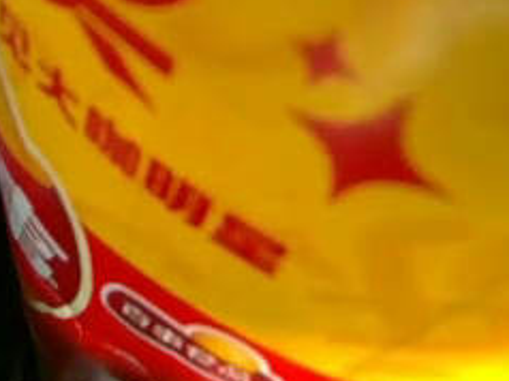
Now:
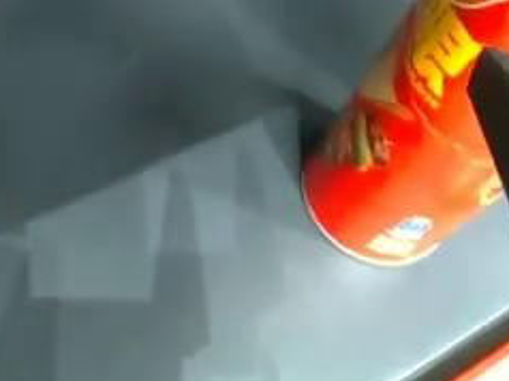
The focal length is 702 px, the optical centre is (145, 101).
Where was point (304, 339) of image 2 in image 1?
out of view
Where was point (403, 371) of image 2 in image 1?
out of view
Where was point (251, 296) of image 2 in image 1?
out of view
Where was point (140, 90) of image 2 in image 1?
out of view
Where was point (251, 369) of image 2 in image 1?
out of view
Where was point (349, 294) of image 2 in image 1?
out of view
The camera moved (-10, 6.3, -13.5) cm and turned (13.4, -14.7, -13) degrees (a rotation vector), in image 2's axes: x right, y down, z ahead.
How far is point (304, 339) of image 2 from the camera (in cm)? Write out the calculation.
Same point in image 1: out of view, so can't triangulate
Depth by eye ≈ 28.3 cm
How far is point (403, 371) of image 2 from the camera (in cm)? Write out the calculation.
Same point in image 1: out of view, so can't triangulate
Depth by eye ≈ 28.3 cm
